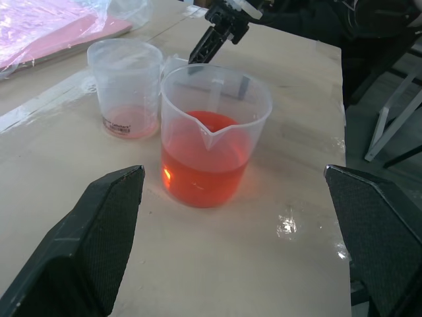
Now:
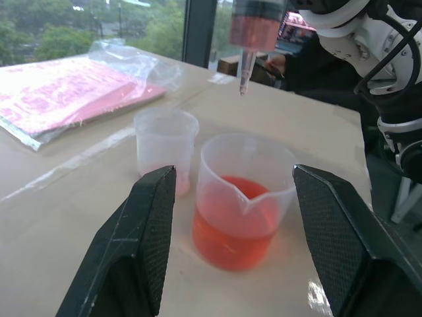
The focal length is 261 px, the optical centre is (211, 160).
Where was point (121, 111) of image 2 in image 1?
[81, 49]
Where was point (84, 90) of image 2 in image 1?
[33, 24]
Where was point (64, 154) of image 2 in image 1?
[17, 97]
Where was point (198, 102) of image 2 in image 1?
[168, 38]
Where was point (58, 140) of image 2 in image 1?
[8, 82]
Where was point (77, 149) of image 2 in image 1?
[32, 92]
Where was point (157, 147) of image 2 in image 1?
[118, 84]
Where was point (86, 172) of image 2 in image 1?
[44, 116]
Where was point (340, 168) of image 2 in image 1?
[317, 104]
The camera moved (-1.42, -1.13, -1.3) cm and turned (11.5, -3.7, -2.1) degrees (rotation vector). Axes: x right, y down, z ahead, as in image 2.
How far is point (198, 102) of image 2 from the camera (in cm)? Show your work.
Same point in image 1: (168, 38)
Lens distortion: small
Without the rotation = (168, 38) rotated by (-11.5, 3.7, 2.1) degrees = (191, 97)
Shift in x = 191 - 198 = -7 px, too small to triangulate
Depth ≈ 54.8 cm
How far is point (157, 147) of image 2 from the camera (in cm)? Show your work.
Same point in image 1: (118, 84)
Lens distortion: small
Without the rotation = (118, 84) rotated by (-11.5, 3.7, 2.1) degrees = (141, 136)
Shift in x = 141 - 157 = -16 px
Pixels from centre = 141 - 211 = -70 px
Depth = (focal length * move right - pixels from centre * move ahead) / shift = (261 * (-1.42) - (-70) * (-1.3)) / (-16) = (-370.62 - 91) / (-16) = -461.62 / (-16) = 28.9 cm
